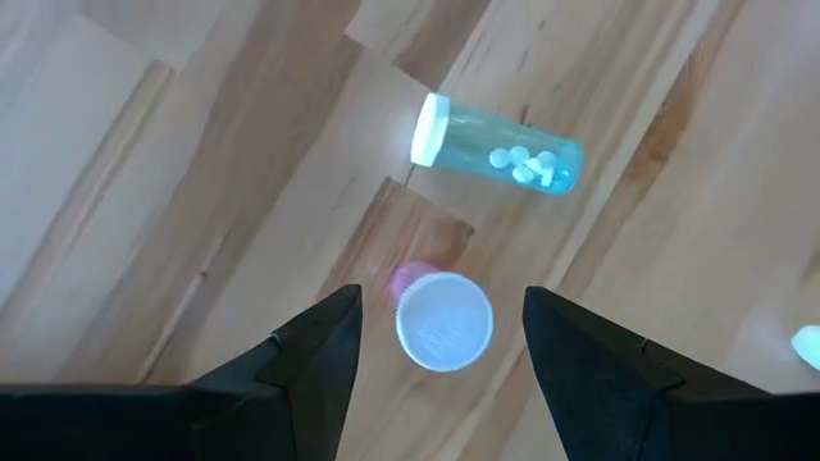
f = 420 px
How far ahead along the tool axis is the white cap near (x=445, y=309) from the TCP?
=> ~0.3 inches
